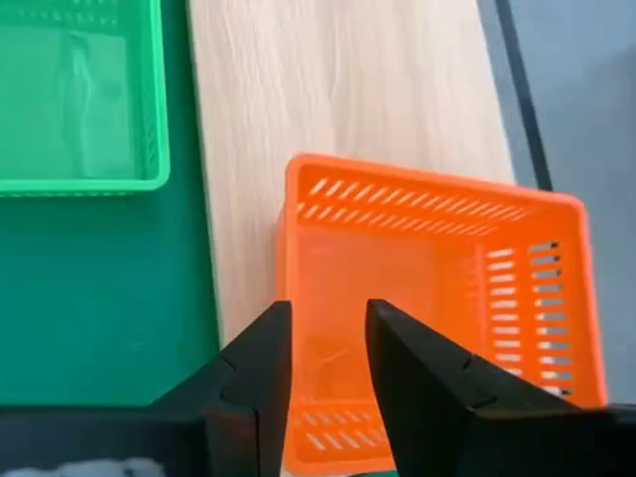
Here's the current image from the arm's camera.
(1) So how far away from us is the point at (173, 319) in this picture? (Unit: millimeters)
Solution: 228 millimeters.
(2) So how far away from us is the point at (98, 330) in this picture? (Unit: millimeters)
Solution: 213 millimeters.
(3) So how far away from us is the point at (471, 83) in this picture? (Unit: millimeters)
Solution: 276 millimeters.
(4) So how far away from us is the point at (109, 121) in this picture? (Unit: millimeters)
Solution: 232 millimeters.
